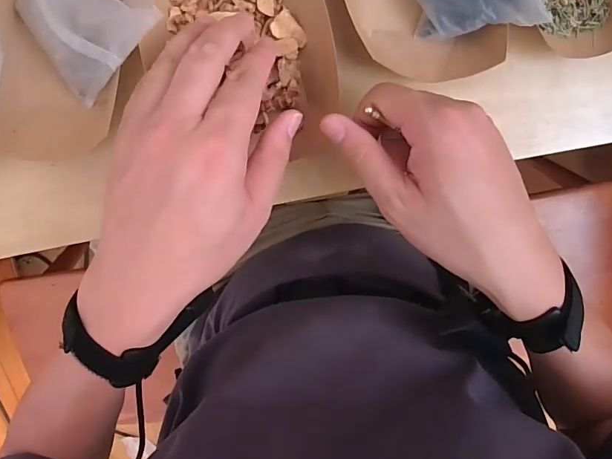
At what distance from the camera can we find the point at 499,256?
22.5cm

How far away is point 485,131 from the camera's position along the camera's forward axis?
22.6cm

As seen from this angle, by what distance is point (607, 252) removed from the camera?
669mm

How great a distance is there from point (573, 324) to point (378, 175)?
5.84 inches

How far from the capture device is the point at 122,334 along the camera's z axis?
0.728ft

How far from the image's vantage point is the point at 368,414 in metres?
0.246

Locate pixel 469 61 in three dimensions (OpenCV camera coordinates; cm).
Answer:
(11.4, -11.2, 28.2)

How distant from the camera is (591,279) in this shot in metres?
0.683

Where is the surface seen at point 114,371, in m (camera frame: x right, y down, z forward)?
(-0.106, 0.081, 0.233)

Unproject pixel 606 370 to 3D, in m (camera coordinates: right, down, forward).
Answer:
(0.224, 0.102, 0.270)

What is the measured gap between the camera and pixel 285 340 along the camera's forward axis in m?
0.300

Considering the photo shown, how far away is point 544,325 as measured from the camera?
24.2 cm

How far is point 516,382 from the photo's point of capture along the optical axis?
0.332m
